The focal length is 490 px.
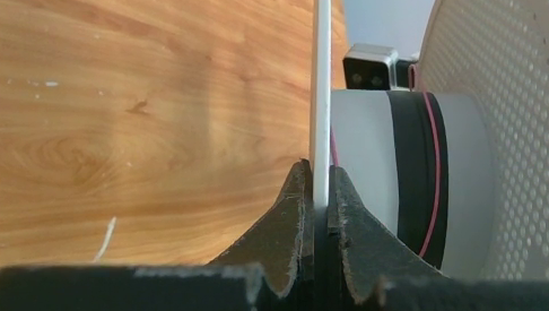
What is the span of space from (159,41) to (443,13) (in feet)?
0.857

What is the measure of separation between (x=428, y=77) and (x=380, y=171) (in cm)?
8.1

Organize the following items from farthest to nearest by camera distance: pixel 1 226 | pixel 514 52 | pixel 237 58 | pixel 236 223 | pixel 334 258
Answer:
pixel 237 58 > pixel 236 223 > pixel 1 226 > pixel 514 52 > pixel 334 258

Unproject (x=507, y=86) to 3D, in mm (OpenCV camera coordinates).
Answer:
(75, -22, 148)

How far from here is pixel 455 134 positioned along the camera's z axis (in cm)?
17.0

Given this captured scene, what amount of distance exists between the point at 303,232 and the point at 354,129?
95 millimetres

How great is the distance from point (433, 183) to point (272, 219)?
0.089 meters

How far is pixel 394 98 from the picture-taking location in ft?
0.633

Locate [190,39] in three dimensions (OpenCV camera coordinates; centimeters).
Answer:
(-7.4, -10.5, 44.2)

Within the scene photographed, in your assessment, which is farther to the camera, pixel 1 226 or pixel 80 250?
pixel 80 250

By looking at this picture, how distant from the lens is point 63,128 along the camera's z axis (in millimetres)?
320

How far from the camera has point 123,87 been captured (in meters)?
0.367

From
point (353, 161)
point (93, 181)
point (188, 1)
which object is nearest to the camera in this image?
point (353, 161)

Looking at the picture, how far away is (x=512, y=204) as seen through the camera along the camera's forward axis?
0.479 ft

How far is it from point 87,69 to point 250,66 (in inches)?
8.57

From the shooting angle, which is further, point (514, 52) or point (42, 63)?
point (42, 63)

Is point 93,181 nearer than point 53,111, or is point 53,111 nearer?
point 53,111

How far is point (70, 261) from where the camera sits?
31.5 centimetres

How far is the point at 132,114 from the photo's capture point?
372mm

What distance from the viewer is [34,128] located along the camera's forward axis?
303 mm

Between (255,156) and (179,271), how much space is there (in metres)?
0.486

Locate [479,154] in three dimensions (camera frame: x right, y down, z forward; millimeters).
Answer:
(71, 0, 164)

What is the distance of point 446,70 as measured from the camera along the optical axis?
205 millimetres
